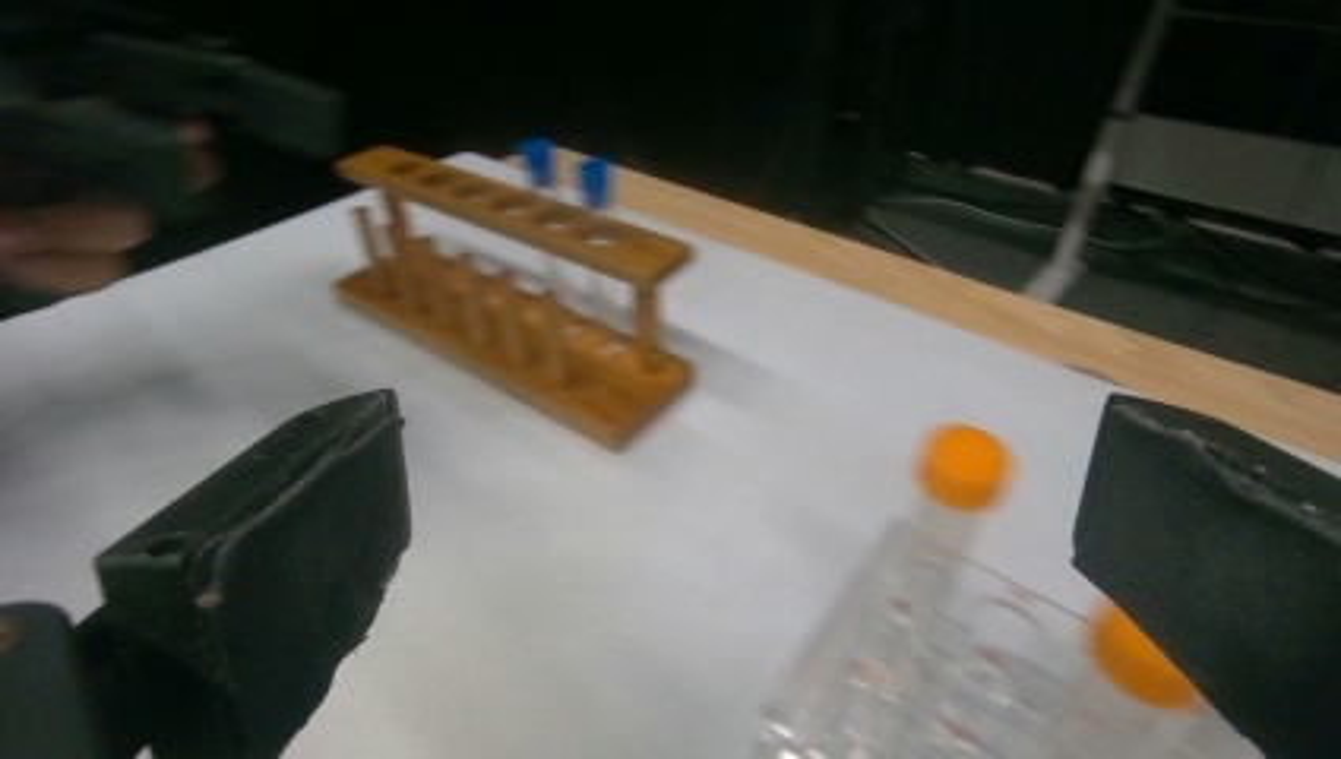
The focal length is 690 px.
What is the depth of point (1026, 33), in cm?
185.9
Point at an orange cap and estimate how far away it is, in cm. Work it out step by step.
Position in the image: (966, 460)
Edges: (945, 505), (982, 431)
Size in pixels = √((982 - 945)² + (505 - 431)²) = 83 px
Real size ≈ 2.1 cm
Distance = focal length × real size / size in pixels = 690 × 2.1 / 83 = 17.5 cm
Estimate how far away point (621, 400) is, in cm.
34.9
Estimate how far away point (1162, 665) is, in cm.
12.4
